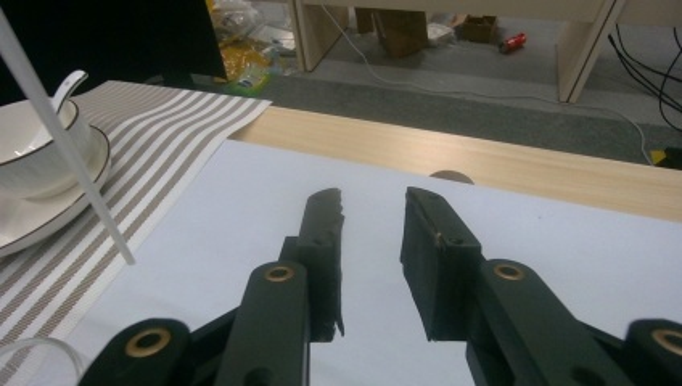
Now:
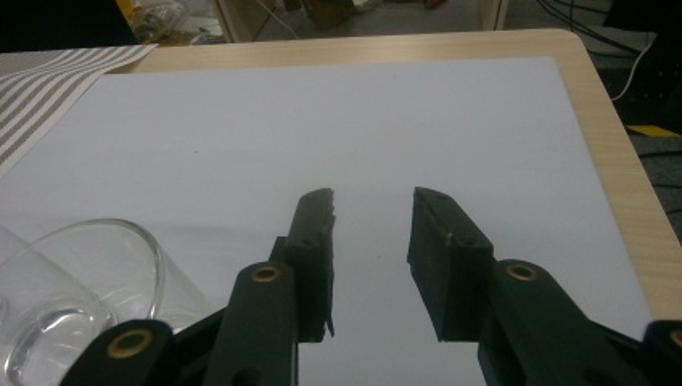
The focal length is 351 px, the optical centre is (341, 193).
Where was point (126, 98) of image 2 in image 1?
[252, 175]
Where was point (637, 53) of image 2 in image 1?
out of view
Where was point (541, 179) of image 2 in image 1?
out of view
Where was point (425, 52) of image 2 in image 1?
[559, 177]
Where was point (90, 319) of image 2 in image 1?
out of view
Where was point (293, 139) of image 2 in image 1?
hidden
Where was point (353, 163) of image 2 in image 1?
hidden
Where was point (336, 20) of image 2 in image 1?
[408, 51]
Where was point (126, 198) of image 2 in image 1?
hidden
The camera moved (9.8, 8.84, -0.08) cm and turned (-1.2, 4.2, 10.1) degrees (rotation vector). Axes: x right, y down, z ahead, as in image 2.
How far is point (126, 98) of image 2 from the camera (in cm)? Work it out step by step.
Same point in image 1: (252, 175)
Lens distortion: small
Without the rotation = (252, 175) rotated by (1.2, -4.2, -10.1) degrees = (222, 186)
Shift in x = 222 - 126 = 96 px
Pixels from centre = 222 - 341 = -119 px
Depth = (focal length * move right - pixels from centre * move ahead) / shift = (351 * 9.8 - (-119) * (-0.08)) / 96 = (3439.8 - 9.52) / 96 = 3430.28 / 96 = 35.7 cm
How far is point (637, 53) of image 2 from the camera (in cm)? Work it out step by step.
Same point in image 1: out of view, so can't triangulate
Depth by eye ~ 132.3 cm
